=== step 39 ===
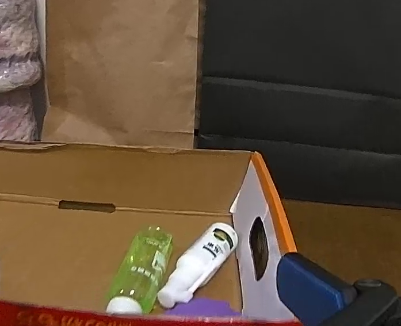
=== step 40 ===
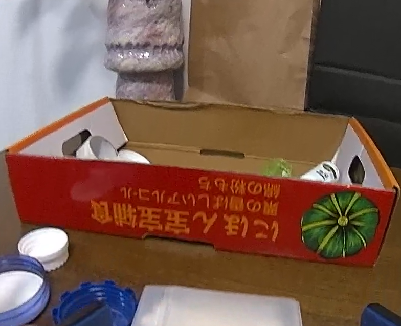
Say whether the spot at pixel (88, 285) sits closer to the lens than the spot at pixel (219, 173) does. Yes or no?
yes
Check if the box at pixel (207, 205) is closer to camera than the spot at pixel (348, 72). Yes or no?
yes
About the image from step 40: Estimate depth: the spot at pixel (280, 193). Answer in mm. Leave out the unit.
268
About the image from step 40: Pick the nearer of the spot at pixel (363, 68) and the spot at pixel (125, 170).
spot at pixel (125, 170)
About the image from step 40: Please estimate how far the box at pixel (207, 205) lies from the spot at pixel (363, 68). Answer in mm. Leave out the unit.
342
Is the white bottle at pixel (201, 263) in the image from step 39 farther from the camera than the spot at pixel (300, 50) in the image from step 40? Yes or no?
no
